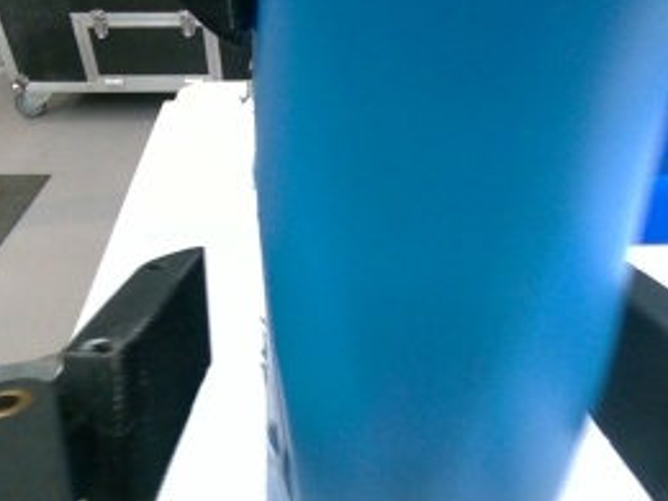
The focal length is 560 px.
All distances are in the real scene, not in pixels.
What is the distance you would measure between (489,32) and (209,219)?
30.0cm

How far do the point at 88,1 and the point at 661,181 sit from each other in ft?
5.85

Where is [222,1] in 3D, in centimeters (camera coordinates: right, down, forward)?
(-1.3, -2.9, 6.4)

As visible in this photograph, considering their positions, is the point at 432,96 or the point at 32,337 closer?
the point at 432,96

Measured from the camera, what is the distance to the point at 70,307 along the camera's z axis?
45.65 inches

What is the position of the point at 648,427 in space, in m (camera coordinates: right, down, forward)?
(0.039, 0.022, 0.070)

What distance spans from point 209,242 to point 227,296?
4.6 cm

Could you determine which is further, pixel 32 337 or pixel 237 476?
pixel 32 337

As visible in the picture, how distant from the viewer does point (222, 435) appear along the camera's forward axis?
21.3 cm

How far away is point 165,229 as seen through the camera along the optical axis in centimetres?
31.8

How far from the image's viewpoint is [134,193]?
1.139ft

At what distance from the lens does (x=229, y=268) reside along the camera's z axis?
291mm

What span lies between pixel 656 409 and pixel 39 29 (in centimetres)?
200.3

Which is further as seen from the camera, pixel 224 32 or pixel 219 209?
pixel 219 209

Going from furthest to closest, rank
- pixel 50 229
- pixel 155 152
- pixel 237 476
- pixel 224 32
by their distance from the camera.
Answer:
pixel 50 229 → pixel 155 152 → pixel 237 476 → pixel 224 32

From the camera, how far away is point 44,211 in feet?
4.70

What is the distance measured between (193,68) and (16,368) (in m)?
1.58

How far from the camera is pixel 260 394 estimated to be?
0.748 feet

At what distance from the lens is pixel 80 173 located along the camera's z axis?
1585mm

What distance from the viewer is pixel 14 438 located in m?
0.06

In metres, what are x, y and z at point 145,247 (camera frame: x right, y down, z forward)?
(-0.103, -0.001, 0.303)

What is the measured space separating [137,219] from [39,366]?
12.7 centimetres

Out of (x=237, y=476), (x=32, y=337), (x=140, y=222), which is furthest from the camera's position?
(x=32, y=337)
